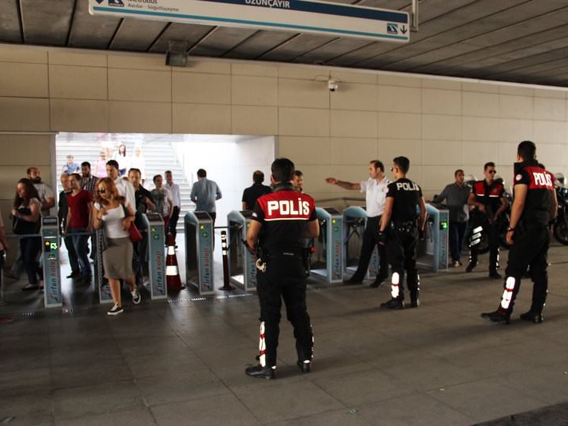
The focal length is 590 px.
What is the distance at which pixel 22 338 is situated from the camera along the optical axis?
19.6ft

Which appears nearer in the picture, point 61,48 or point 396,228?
point 396,228

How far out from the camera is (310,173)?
11452 millimetres

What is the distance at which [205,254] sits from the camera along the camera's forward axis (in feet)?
26.1

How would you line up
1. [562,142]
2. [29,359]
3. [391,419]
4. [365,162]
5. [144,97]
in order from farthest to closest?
1. [562,142]
2. [365,162]
3. [144,97]
4. [29,359]
5. [391,419]

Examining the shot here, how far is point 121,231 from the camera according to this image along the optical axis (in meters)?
6.86

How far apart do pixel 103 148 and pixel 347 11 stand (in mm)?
15664

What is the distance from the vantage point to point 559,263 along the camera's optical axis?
10.1 m

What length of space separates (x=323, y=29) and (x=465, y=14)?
10.6 feet

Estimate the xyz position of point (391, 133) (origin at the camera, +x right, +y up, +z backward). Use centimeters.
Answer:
(220, 162, -1214)

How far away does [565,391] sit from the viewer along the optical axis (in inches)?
172

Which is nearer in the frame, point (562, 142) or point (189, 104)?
point (189, 104)

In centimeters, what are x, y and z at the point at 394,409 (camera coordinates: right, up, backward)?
(76, -135, -408)

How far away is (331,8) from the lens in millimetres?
5773

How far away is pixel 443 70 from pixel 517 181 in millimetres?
6620

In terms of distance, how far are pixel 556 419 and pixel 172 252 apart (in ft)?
18.3

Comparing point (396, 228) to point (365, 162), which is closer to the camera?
point (396, 228)

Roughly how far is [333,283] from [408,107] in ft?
17.1

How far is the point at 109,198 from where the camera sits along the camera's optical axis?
6813mm

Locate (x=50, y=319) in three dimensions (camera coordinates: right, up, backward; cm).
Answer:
(-264, -120, -672)

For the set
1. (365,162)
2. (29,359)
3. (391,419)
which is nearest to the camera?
(391,419)

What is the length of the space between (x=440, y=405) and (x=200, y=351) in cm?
229

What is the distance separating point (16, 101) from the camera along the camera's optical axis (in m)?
9.36
